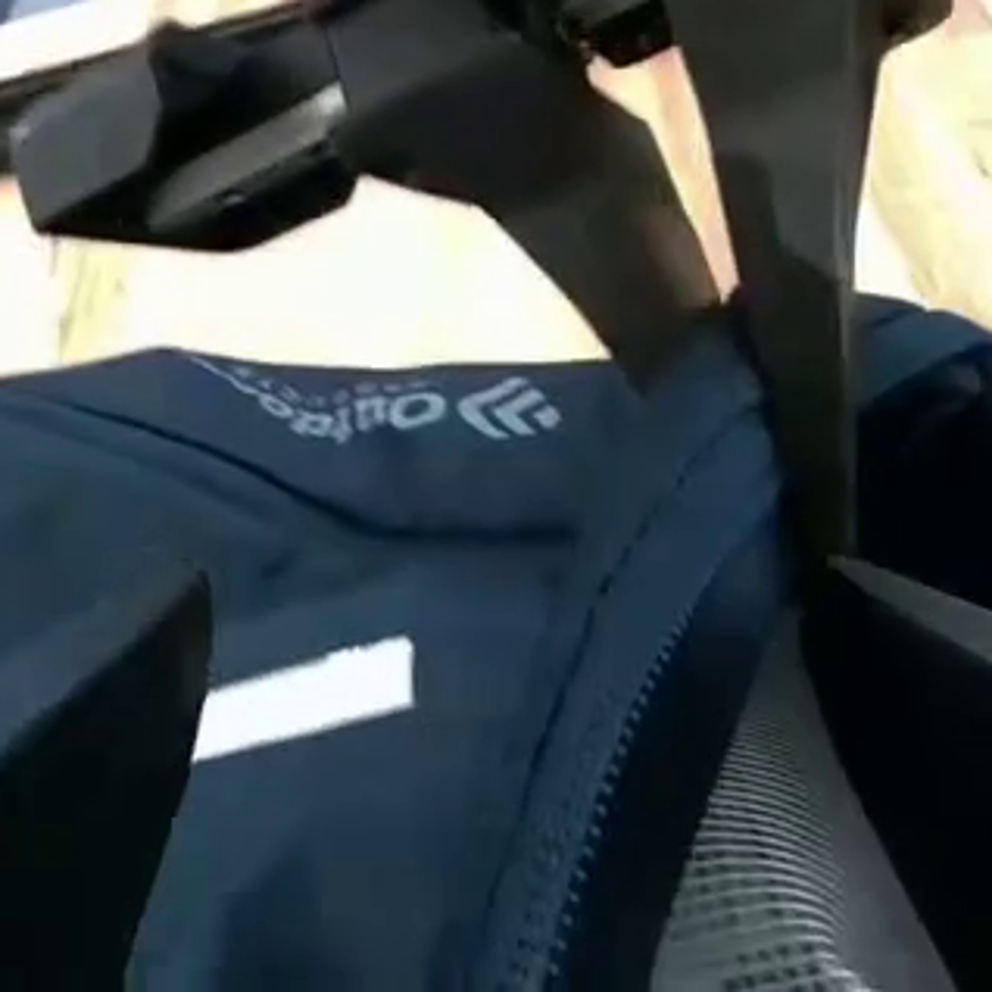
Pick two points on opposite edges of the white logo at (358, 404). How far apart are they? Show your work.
Real size ≈ 8.7 cm
Edge pixels: (251, 396), (559, 419)
Apparent size = √((559 − 251)² + (419 − 396)²) = 309 px
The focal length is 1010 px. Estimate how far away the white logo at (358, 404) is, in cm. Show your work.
Distance = focal length × real size ÷ apparent size = 1010 × 8.7 ÷ 309 = 28.4 cm
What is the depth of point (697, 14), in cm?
11.1
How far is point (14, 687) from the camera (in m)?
0.07
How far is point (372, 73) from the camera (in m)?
0.13
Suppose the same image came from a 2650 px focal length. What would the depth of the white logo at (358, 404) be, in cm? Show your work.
Distance = focal length × real size ÷ apparent size = 2650 × 8.7 ÷ 309 = 74.6 cm
